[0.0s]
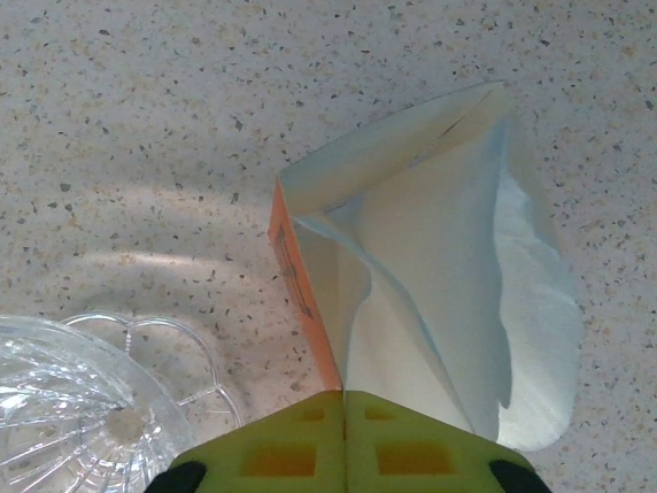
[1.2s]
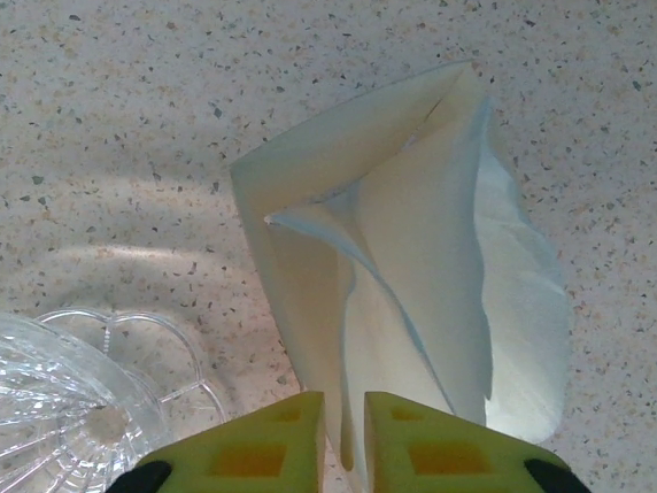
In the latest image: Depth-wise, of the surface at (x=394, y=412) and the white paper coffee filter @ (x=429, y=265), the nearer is the surface at (x=394, y=412).
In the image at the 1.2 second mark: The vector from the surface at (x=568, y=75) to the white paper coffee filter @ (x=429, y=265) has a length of 11 cm.
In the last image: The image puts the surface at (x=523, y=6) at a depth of 20 cm.
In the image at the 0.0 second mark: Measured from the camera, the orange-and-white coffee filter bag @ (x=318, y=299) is 18 cm away.
